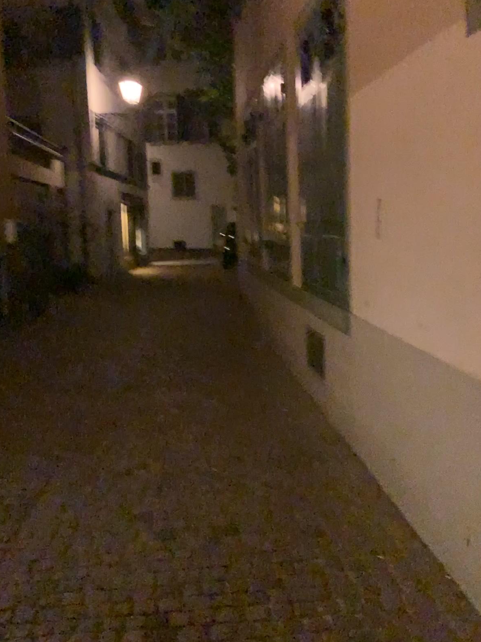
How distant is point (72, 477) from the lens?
388cm

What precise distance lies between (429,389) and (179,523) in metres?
1.42

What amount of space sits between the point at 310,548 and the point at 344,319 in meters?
1.79

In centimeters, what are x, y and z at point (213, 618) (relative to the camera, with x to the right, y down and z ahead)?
(-10, 112, 251)

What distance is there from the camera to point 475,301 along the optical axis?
224 cm

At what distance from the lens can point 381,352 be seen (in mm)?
3354

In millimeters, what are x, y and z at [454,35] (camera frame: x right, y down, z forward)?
(760, -1014, 2275)

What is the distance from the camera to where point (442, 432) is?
2594 mm

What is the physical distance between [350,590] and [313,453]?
4.84 feet

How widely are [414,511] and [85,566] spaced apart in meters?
1.50

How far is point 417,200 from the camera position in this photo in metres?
2.70

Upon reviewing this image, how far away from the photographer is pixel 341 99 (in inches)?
154

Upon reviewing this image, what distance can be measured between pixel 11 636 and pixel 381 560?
1.51 m

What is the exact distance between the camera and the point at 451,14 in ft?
7.44

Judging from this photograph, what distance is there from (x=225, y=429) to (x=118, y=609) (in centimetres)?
205

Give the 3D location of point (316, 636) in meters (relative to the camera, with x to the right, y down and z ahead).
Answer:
(0.27, 1.12, 2.38)

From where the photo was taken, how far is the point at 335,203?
427 centimetres

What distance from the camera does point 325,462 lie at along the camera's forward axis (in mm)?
3933
